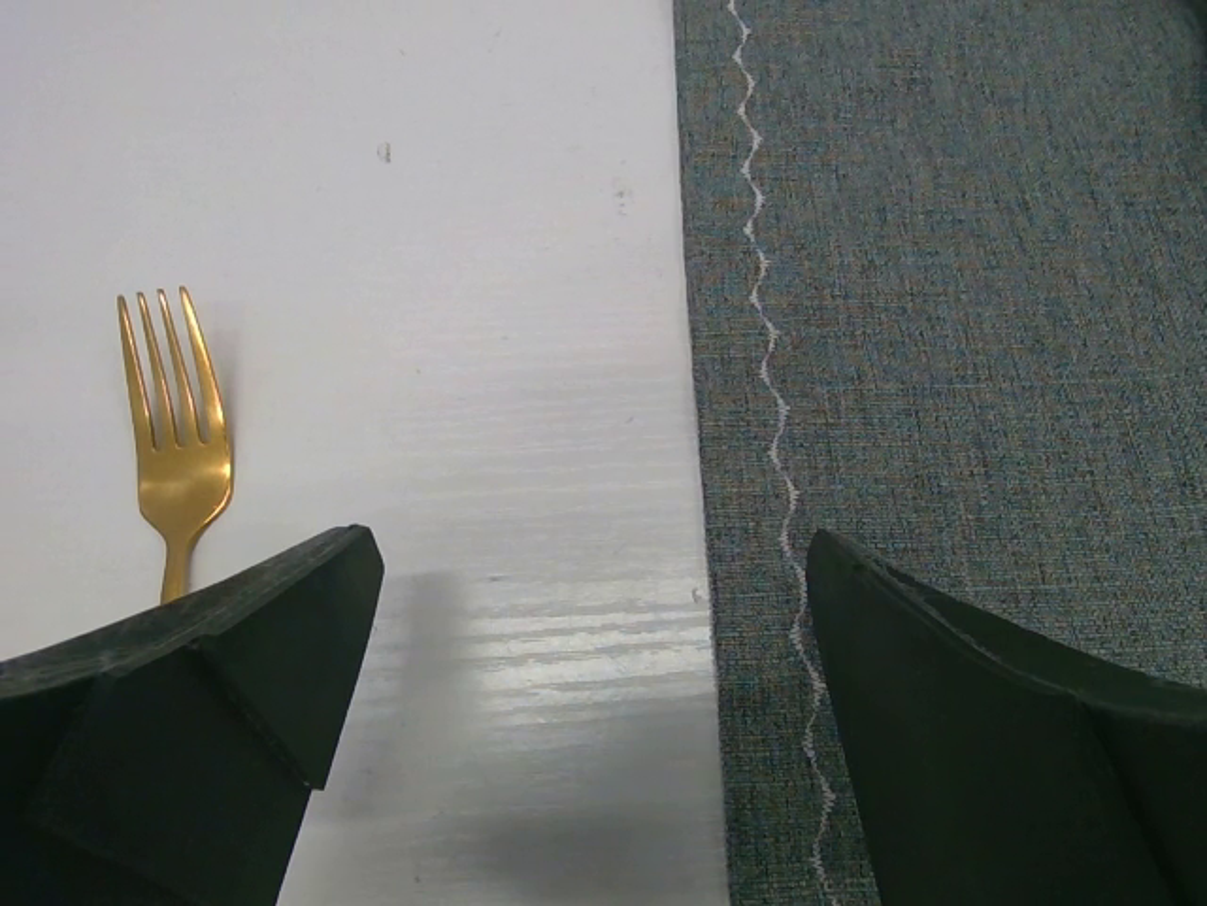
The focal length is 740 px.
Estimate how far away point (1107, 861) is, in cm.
6.3
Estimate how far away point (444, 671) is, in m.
0.180
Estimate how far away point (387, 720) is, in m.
0.177
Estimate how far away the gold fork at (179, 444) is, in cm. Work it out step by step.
Actual span ~ 2.5 cm
Edge pixels: (137, 449), (228, 439)
Span in pixels = sqrt((228 - 137)**2 + (449 - 439)**2) = 92 px
Depth = focal length * actual span / span in pixels = 740 * 2.5 / 92 = 20.1 cm
